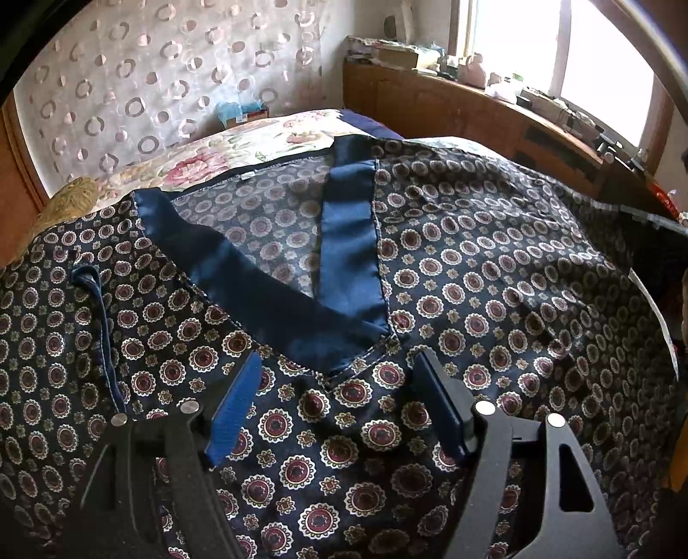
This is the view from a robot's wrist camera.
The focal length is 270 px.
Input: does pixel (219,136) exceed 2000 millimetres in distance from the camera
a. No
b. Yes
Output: a
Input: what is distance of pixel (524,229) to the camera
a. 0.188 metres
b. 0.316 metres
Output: a
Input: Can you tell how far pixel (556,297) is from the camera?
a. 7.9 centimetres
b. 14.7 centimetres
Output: b
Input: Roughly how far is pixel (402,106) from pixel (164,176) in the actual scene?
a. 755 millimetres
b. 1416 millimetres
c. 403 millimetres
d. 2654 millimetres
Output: b
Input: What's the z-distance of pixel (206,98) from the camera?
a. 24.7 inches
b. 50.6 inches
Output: b
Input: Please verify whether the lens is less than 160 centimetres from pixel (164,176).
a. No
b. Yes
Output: b
